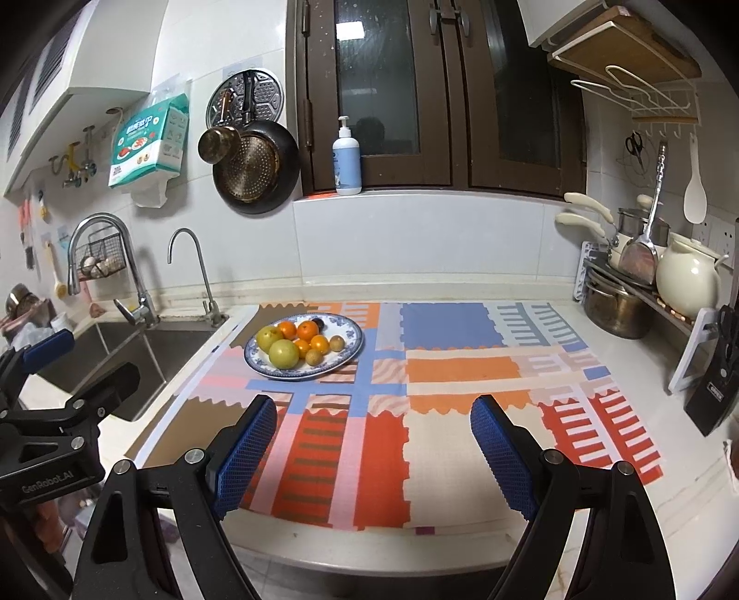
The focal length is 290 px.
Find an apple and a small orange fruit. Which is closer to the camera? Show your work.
Apple: at (283, 353), depth ≈ 42.0 cm
Small orange fruit: at (306, 330), depth ≈ 49.9 cm
Compare the depths: 42.0 < 49.9
Closer: apple
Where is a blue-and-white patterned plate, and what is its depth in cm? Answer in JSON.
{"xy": [337, 326], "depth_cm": 55.1}
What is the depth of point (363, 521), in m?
0.221
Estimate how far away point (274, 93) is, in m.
0.461
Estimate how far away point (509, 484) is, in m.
0.072
